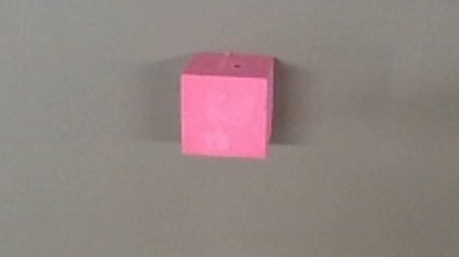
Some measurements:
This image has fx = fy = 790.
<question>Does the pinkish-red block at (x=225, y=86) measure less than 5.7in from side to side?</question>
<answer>yes</answer>
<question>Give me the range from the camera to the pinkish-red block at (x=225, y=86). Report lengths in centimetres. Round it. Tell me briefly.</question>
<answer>Measured from the camera, the pinkish-red block at (x=225, y=86) is 54cm away.</answer>
